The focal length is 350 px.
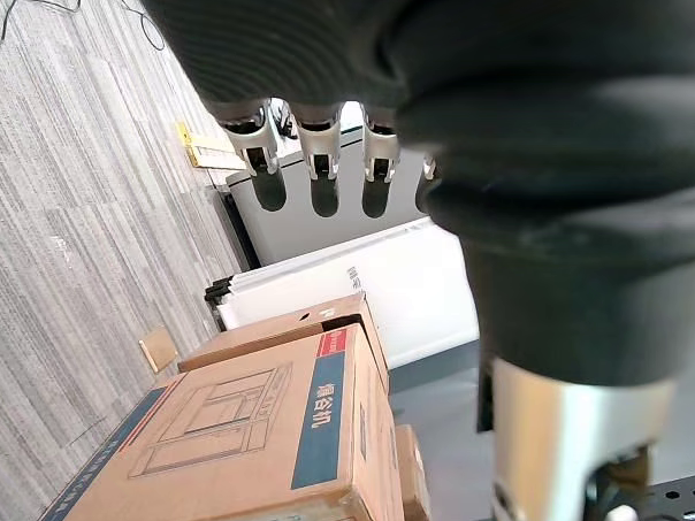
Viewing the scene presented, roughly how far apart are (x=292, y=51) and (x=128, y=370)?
3.423 feet

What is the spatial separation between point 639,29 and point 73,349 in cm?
100.3

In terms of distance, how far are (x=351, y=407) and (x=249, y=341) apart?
1.706 feet

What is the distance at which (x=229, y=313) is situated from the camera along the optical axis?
129.8 centimetres

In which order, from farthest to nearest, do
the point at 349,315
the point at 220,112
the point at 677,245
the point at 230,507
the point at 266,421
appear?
1. the point at 349,315
2. the point at 266,421
3. the point at 230,507
4. the point at 220,112
5. the point at 677,245

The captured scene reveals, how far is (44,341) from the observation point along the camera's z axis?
2.370 feet

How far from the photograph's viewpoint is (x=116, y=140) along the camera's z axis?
1.12m

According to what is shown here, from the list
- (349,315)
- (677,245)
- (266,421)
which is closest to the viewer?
(677,245)

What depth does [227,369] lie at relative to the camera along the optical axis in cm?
89.5

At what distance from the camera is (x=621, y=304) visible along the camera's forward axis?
4.7 cm

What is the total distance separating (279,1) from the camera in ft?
0.18

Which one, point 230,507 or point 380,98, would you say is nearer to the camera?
point 380,98

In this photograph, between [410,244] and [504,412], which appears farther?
[410,244]

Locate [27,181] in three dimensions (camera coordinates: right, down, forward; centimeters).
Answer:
(-72.5, -17.9, 80.0)

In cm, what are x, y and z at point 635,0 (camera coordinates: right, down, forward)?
(3.4, -3.1, 4.0)

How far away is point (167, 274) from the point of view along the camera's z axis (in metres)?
1.15

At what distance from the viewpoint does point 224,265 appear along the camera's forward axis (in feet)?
4.97

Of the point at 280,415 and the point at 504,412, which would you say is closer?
the point at 504,412

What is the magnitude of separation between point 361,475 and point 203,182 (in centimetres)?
139.1

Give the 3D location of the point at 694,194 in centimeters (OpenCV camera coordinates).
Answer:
(4.7, -0.9, 4.5)

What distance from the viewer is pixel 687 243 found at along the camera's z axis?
0.04 m

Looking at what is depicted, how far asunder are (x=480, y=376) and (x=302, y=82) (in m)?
0.07

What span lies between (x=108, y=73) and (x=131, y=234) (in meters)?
0.58
